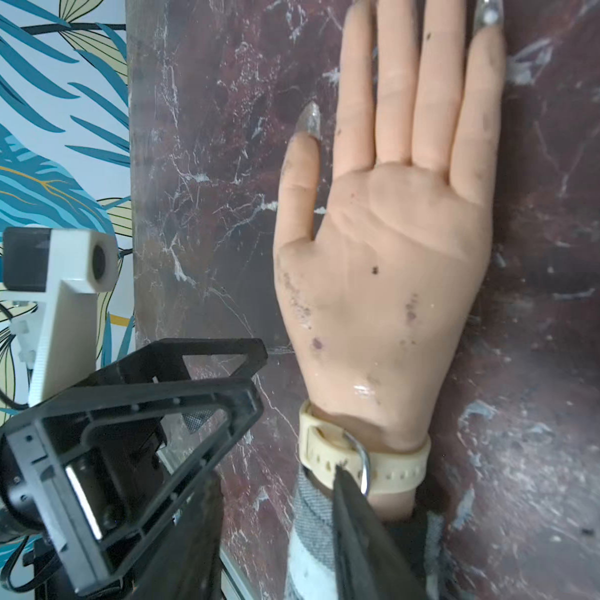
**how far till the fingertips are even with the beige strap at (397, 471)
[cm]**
The forward offset of the beige strap at (397, 471) from the gripper's fingertips along the gripper's pointing direction is 2.4cm.

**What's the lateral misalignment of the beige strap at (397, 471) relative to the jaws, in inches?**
To line the gripper up with the beige strap at (397, 471), it needs to move 1.8in to the right.

